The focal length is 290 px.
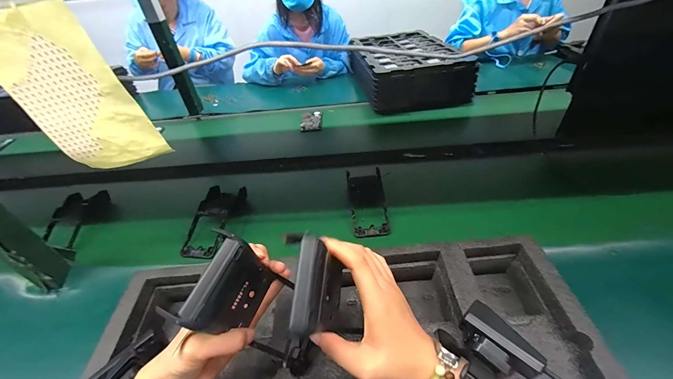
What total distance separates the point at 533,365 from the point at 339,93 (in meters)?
1.126

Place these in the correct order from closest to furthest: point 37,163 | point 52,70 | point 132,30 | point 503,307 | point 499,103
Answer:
point 52,70 < point 503,307 < point 499,103 < point 37,163 < point 132,30

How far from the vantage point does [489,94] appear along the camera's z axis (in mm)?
969

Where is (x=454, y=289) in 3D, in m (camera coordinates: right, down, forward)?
(0.153, 0.130, 0.375)

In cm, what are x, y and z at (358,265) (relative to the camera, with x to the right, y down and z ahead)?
(2.0, 6.8, 26.0)

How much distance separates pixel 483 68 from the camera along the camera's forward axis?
3.985 feet

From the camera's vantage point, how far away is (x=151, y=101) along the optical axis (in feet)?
4.411

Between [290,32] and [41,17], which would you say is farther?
[290,32]

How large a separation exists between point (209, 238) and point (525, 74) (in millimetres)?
1353

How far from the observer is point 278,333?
357 millimetres

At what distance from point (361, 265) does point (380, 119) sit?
0.763 metres

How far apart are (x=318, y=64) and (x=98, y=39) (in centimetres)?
109.7

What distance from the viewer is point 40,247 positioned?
491 mm

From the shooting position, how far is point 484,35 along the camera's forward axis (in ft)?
3.859

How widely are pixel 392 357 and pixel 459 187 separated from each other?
546mm

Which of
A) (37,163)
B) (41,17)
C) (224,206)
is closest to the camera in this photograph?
(41,17)

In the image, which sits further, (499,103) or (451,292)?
(499,103)

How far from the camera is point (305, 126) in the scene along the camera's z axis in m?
0.898

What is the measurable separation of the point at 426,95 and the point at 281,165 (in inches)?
20.89

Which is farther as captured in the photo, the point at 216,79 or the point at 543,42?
the point at 216,79

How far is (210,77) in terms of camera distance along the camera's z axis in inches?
59.12

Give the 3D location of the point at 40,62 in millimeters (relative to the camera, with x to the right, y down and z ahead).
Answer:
(-309, -133, 302)

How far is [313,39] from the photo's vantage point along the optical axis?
122.0 cm
